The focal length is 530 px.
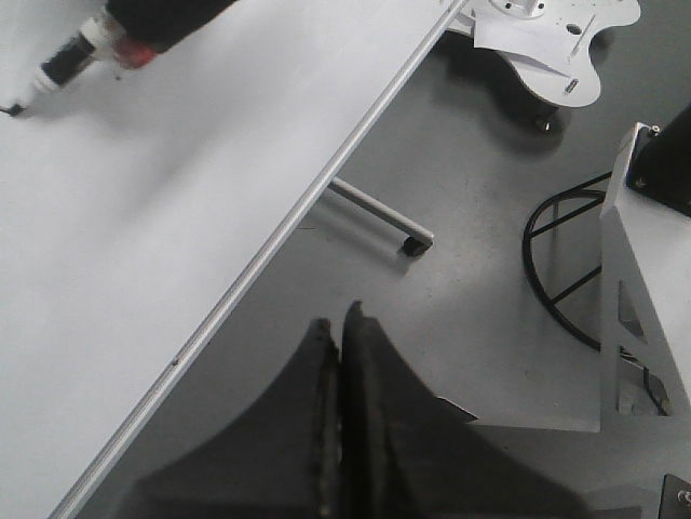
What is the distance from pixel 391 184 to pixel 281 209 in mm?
997

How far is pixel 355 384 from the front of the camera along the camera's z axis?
0.331ft

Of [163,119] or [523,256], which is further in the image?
[523,256]

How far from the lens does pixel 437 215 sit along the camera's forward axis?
55.53 inches

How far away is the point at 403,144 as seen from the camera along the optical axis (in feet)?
4.962

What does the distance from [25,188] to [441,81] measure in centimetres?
152.7

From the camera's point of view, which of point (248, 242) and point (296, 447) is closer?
point (296, 447)

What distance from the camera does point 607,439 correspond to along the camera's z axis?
557mm

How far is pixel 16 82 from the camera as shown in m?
0.277

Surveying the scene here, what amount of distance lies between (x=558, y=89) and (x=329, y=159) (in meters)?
1.292

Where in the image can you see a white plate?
(545, 38)

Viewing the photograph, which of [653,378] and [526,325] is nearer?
[653,378]

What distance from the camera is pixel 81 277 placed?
1.075 ft

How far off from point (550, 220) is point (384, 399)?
59.18 inches

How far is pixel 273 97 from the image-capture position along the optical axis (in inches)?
16.57

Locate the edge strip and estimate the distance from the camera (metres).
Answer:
[271,238], 0.455 metres

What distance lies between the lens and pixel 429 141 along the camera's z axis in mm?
1535

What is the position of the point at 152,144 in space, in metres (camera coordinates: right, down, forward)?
(-0.127, -0.060, 0.348)

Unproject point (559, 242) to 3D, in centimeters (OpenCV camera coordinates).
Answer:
(58.0, 2.0, 144.5)

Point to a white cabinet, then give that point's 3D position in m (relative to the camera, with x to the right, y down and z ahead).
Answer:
[648, 280], at (0.257, 0.038, 0.455)
